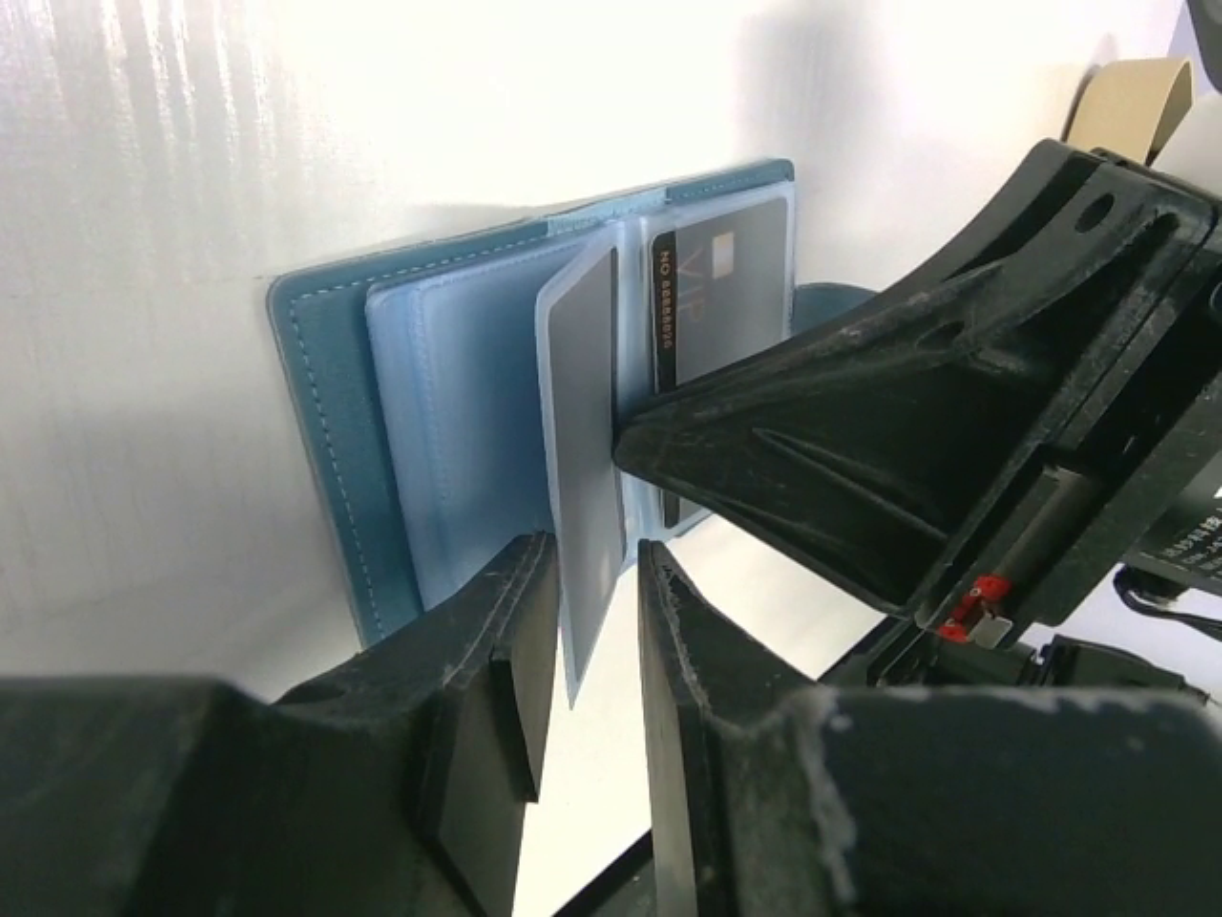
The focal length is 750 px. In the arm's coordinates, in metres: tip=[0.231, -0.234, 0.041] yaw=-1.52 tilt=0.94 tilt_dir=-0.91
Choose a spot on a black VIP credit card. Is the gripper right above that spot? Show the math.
Black VIP credit card: pixel (718, 281)
Going straight down, the gripper lands at: (513, 508)
Error right in the picture ~ 0.073 m
Error up in the picture ~ 0.040 m
Picture right, in the arm's axes = (cos(yaw), sin(yaw)) = (cos(-1.52), sin(-1.52)) = (0.051, -0.999)
Picture up, in the arm's axes = (-sin(yaw), cos(yaw)) = (0.999, 0.051)
Move = error right * picture right + error up * picture up = 0.073 * (0.051, -0.999) + 0.040 * (0.999, 0.051) = (0.044, -0.071) m
New position = tip + move = (0.231, -0.234) + (0.044, -0.071) = (0.275, -0.305) m
Distance to move = sqrt(0.044**2 + (-0.071)**2) = 0.084 m
Lined up (within 0.02 m)? 0.084 >= 0.02, so no
